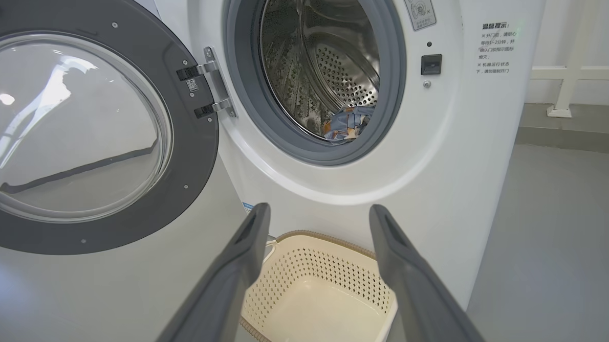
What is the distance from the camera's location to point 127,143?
425mm

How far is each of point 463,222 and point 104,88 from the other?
556mm

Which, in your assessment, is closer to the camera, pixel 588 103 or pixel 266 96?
pixel 266 96

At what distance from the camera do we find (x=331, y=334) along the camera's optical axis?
0.467 m

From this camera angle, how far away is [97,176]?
421 mm

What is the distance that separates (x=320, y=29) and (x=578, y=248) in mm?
756

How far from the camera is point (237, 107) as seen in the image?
509 mm

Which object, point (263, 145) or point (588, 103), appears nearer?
point (263, 145)

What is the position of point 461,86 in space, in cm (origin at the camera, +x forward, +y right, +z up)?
(25.3, 16.6, 8.9)

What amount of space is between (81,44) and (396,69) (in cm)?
42.9

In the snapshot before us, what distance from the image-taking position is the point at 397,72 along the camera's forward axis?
11.64 inches

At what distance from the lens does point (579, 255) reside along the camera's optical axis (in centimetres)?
47.3

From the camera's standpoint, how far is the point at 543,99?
827 mm

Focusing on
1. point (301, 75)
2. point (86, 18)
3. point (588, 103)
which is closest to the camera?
point (86, 18)

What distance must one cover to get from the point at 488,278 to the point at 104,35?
31.28 inches

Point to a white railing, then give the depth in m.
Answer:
[568,73], 0.722 m

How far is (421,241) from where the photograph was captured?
39.0 centimetres

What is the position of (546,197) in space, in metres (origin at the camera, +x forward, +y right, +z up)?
(0.625, 0.651, -0.070)
